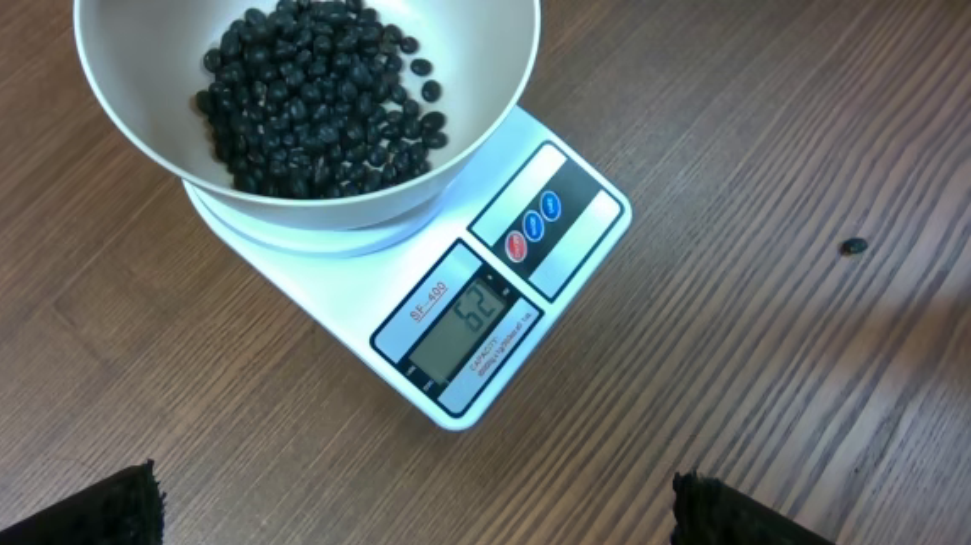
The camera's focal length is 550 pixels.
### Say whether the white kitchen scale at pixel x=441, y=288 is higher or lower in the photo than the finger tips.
Higher.

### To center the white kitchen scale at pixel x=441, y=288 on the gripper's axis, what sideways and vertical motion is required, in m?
0.006 m right / 0.035 m down.

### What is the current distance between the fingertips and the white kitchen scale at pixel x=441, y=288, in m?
~0.171 m.

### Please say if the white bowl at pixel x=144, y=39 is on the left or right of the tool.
Left.

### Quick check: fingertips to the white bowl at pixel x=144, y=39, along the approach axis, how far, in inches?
~6.8 in.

